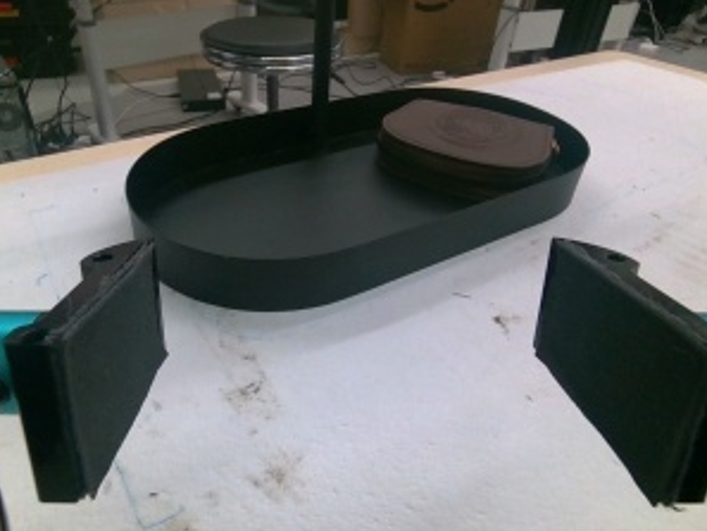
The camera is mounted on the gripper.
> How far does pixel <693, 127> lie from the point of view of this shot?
0.467 m
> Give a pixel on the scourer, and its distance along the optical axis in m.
scourer not visible
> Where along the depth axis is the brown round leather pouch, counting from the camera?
0.335 m
